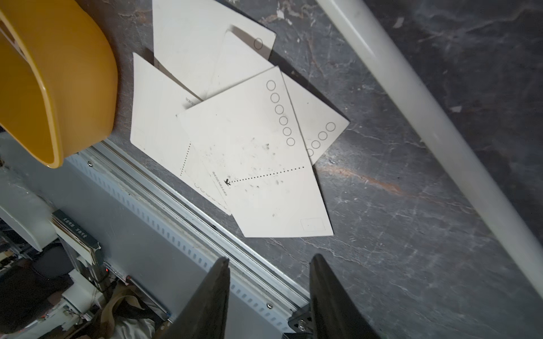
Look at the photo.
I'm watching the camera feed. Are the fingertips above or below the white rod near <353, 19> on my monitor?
below
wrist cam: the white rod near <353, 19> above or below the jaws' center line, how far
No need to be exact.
4 in up
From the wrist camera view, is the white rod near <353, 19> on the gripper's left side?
no
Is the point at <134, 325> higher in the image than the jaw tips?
no
